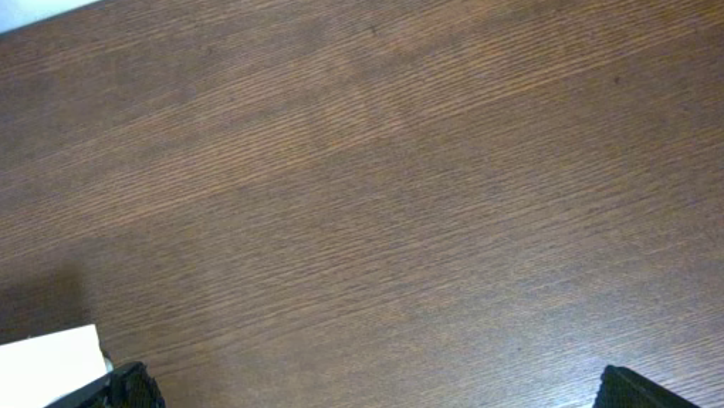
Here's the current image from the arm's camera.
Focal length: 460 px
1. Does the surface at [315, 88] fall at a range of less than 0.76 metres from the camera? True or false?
True
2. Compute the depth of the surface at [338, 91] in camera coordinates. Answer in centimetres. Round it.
31
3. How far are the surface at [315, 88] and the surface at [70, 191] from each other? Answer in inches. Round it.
7
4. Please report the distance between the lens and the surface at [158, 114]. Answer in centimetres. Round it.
32
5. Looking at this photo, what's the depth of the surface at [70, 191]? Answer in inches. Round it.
13
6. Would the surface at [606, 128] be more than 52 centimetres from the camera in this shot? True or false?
False
